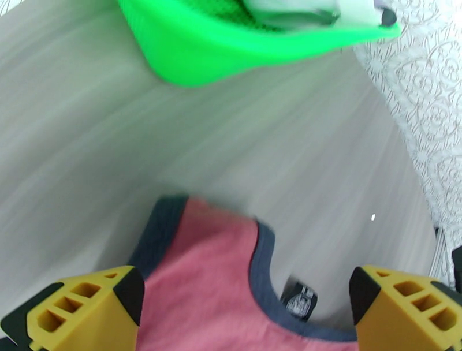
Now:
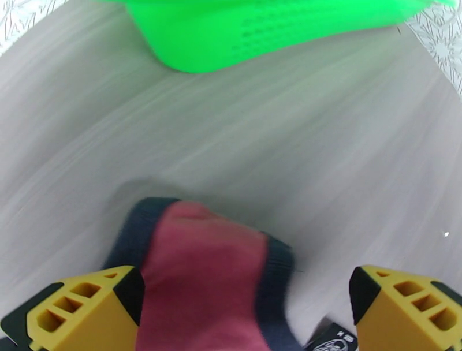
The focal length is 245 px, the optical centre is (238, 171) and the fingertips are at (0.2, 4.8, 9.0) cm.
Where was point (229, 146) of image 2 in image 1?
[212, 150]
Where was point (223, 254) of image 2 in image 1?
[225, 239]
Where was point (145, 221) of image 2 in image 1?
[169, 214]
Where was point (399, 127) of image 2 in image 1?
[335, 133]
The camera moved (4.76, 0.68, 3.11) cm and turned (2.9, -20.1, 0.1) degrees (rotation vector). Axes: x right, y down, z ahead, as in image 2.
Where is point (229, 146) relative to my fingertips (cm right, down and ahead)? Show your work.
In image 1: (212, 150)
Lens distortion: small
Corrected for the turn = (212, 150) rotated by (-2.9, 20.1, -0.1) degrees = (299, 162)
Parallax in x = 299 − 229 = 70 px
Pixels from centre = 299 − 238 = 61 px
Depth = (focal length × move right − pixels from centre × move ahead) / parallax = (245 × 4.76 − 61 × 3.11) / 70 = (1166.2 − 189.71) / 70 = 976.49 / 70 = 13.9 cm
Right of the camera = (x − centre x) × depth / focal length = (229 − 238) × 13.9 / 245 = -0.5 cm
Down from the camera = (y − centre y) × depth / focal length = (146 − 171) × 13.9 / 245 = -1.4 cm
Offset = (right, down, depth) − fingertips = (-0.5, -1.4, 13.9) − (0.2, 4.8, 9.0) = (-0.7, -6.2, 4.9) cm
Between the fingers? no
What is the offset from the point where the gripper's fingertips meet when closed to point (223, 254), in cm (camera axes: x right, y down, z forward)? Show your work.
In image 1: (225, 239)
Lens distortion: small
Corrected for the turn = (225, 239) rotated by (-2.9, 20.1, -0.1) degrees = (314, 256)
Parallax in x = 314 − 223 = 91 px
Pixels from centre = 314 − 238 = 76 px
Depth = (focal length × move right − pixels from centre × move ahead) / parallax = (245 × 4.76 − 76 × 3.11) / 91 = (1166.2 − 236.36) / 91 = 929.84 / 91 = 10.2 cm
Right of the camera ≈ -0.7 cm
Down from the camera ≈ 3.7 cm
Offset = (right, down, depth) − fingertips = (-0.7, 3.7, 10.2) − (0.2, 4.8, 9.0) = (-0.9, -1.1, 1.2) cm
Between the fingers? no
